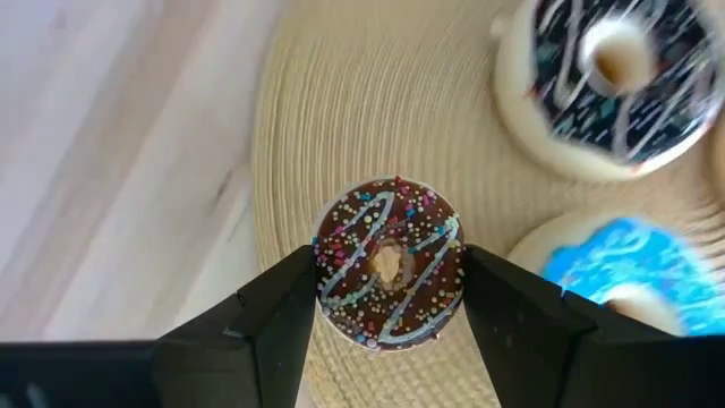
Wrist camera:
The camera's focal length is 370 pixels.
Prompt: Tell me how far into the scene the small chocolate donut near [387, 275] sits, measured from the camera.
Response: 9.7 cm from the camera.

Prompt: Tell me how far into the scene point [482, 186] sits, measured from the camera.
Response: 14.9 cm from the camera.

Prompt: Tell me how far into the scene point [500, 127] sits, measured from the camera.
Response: 15.1 cm from the camera.

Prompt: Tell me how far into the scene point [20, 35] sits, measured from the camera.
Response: 14.6 cm from the camera.

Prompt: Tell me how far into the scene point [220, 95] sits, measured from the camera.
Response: 14.8 cm from the camera.

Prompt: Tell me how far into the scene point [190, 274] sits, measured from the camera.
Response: 14.4 cm from the camera.

